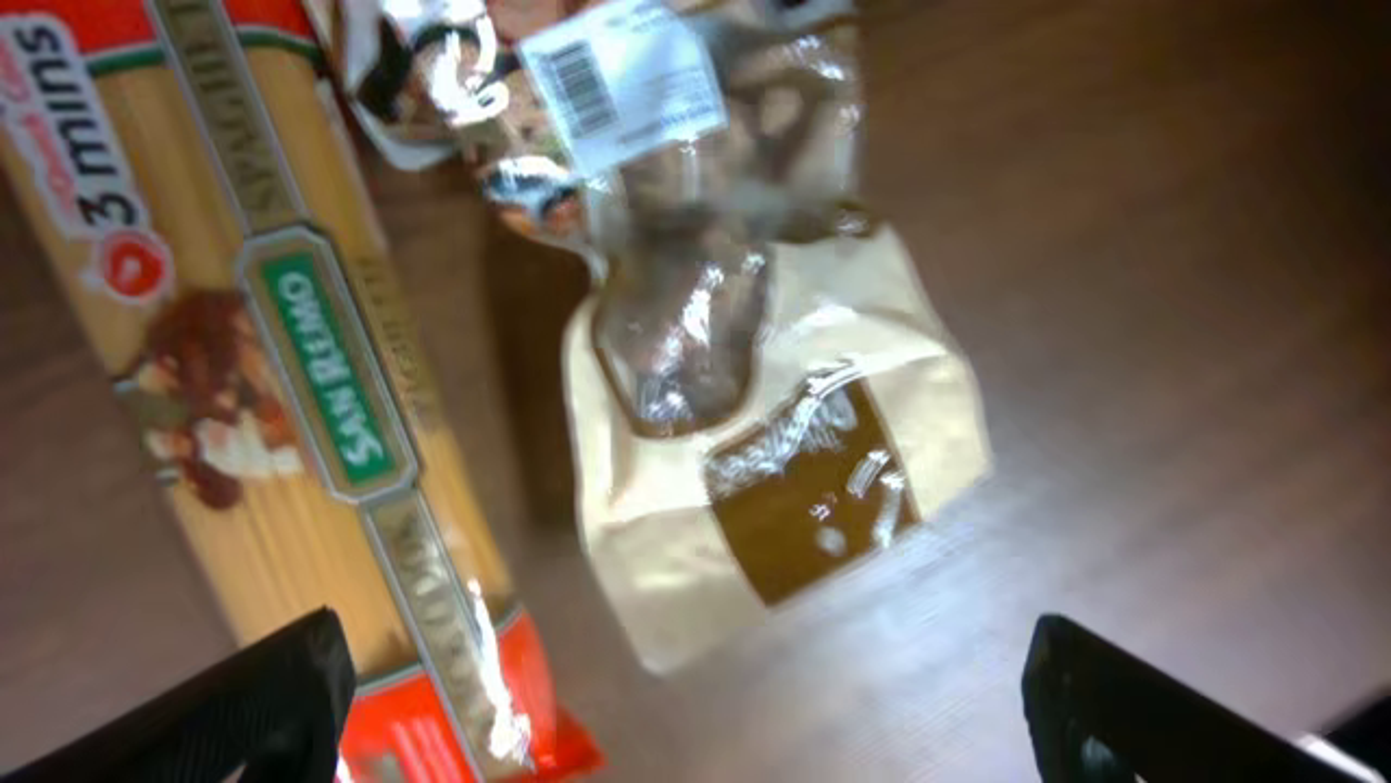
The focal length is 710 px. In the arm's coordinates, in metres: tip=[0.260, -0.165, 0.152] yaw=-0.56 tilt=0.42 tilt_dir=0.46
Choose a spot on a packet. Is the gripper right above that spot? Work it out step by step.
Packet: at (177, 153)
Going straight down, the gripper lands at: (596, 471)
Gap right in the picture ≈ -0.111 m
Gap up in the picture ≈ 0.090 m
Picture right, in the arm's axes = (cos(yaw), sin(yaw)) = (cos(-0.56), sin(-0.56)) = (0.847, -0.531)
Picture up, in the arm's axes = (-sin(yaw), cos(yaw)) = (0.531, 0.847)
Move = gap right · picture right + gap up · picture up = -0.111 · (0.847, -0.531) + 0.090 · (0.531, 0.847) = (-0.046, 0.135) m
Target = tip + move = (0.260, -0.165) + (-0.046, 0.135) = (0.214, -0.030) m
Length of the move = √((-0.046)² + 0.135²) = 0.143 m
Lined up (within 0.02 m)? 0.143 ≥ 0.02, so no
